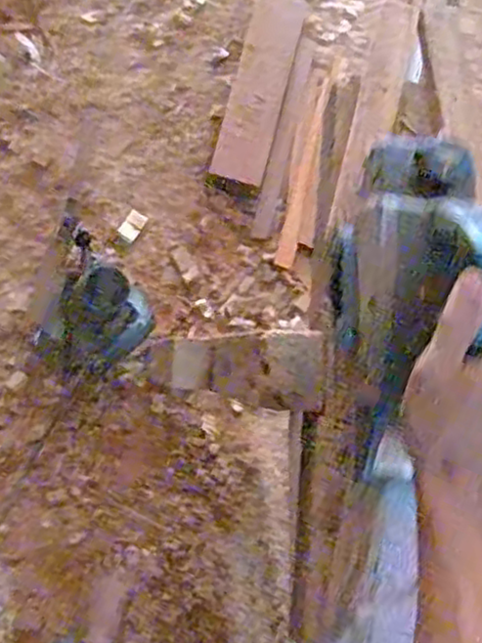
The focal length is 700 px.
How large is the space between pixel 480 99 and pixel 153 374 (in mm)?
932

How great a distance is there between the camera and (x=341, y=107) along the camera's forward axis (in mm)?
667

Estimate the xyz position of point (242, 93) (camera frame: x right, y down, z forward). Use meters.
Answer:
(0.004, -0.495, 1.525)

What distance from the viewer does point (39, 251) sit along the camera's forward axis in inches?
54.21

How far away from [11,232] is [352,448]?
1.052 metres

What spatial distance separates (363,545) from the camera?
1.700 feet

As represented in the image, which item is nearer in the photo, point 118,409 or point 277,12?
point 118,409

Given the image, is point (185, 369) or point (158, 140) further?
point (158, 140)

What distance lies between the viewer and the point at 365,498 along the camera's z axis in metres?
0.524

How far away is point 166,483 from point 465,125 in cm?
96.1

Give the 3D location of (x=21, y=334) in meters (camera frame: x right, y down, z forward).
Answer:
(-0.421, 0.025, 1.330)

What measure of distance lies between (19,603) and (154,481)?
31.6 cm

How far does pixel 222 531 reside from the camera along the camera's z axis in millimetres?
1247

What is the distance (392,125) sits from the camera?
0.649 m

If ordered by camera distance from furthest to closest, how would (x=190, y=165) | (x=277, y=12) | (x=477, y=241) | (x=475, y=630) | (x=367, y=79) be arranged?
(x=277, y=12)
(x=190, y=165)
(x=367, y=79)
(x=477, y=241)
(x=475, y=630)

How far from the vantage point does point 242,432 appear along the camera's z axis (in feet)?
4.287

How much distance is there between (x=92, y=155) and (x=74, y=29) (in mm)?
347

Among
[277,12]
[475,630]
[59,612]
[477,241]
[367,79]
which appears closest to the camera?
[475,630]

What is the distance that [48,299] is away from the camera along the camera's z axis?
1.334 m

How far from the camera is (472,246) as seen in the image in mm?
423

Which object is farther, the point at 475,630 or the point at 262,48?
the point at 262,48

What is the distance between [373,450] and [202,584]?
82.1 centimetres

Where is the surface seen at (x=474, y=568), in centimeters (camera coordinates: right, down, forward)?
(12.5, 13.2, 38.1)
